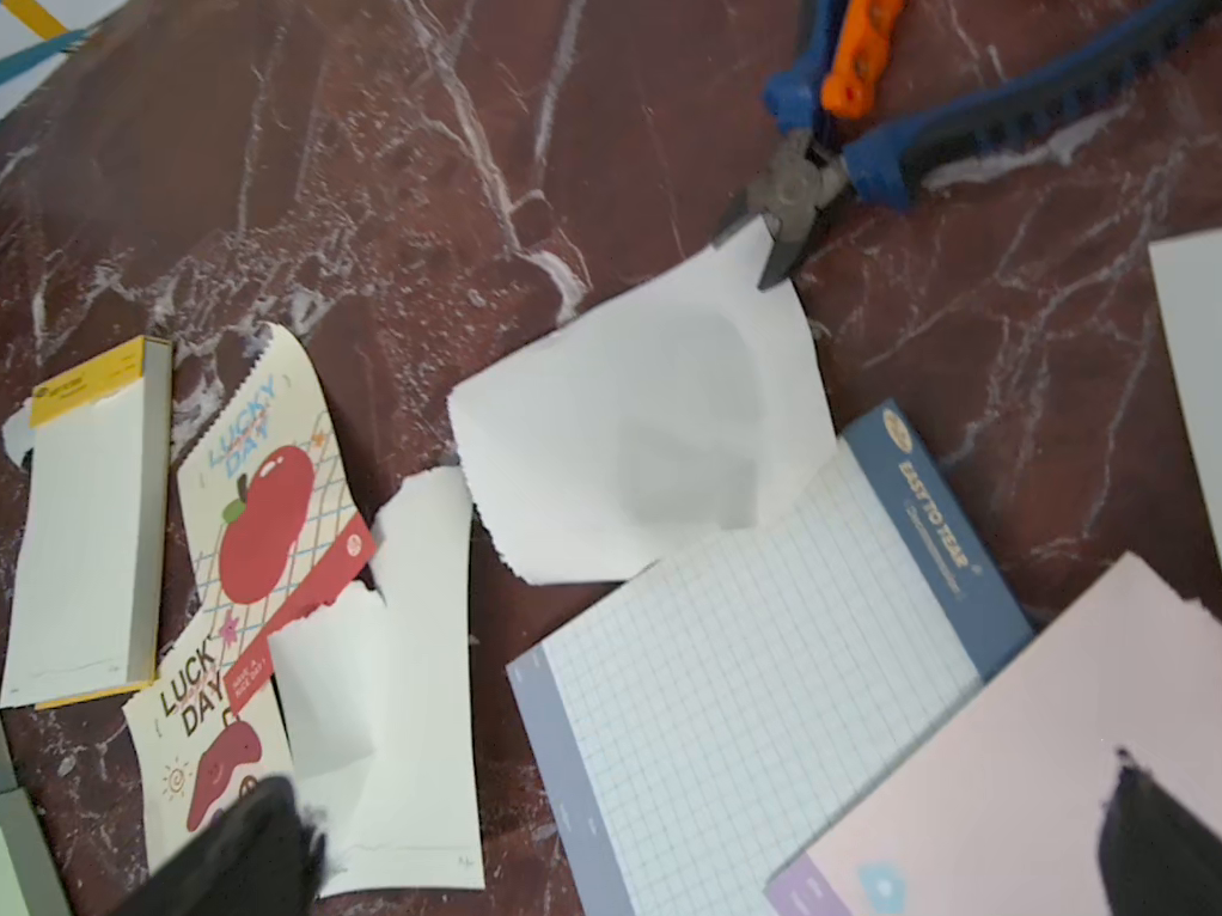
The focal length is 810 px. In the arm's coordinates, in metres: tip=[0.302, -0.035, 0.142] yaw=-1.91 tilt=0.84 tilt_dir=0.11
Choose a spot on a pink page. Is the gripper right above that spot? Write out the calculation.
Pink page: pixel (944, 903)
Where the gripper would land: (914, 703)
Gap right in the image: about 0.004 m
Gap up in the image: about -0.041 m
Image right, in the arm's axes = (cos(yaw), sin(yaw)) = (cos(-1.91), sin(-1.91)) = (-0.333, -0.943)
Image up, in the arm's axes = (-sin(yaw), cos(yaw)) = (0.943, -0.333)
Move = gap right * image right + gap up * image up = 0.004 * (-0.333, -0.943) + (-0.041) * (0.943, -0.333) = (-0.040, 0.010) m
New position = tip + move = (0.302, -0.035) + (-0.040, 0.010) = (0.262, -0.025) m
Length of the move = sqrt((-0.040)^2 + 0.010^2) = 0.041 m
Lined up (within 0.02 m)? 0.041 >= 0.02, so no
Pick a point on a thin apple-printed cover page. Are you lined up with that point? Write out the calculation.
Thin apple-printed cover page: pixel (274, 530)
Where the gripper would land: (914, 703)
Gap right in the image: about -0.249 m
Gap up in the image: about 0.047 m
Image right, in the arm's axes = (cos(yaw), sin(yaw)) = (cos(-1.91), sin(-1.91)) = (-0.333, -0.943)
Image up, in the arm's axes = (-sin(yaw), cos(yaw)) = (0.943, -0.333)
Move = gap right * image right + gap up * image up = -0.249 * (-0.333, -0.943) + 0.047 * (0.943, -0.333) = (0.127, 0.219) m
New position = tip + move = (0.302, -0.035) + (0.127, 0.219) = (0.429, 0.184) m
Length of the move = sqrt(0.127^2 + 0.219^2) = 0.253 m
Lined up (within 0.02 m)? 0.253 >= 0.02, so no
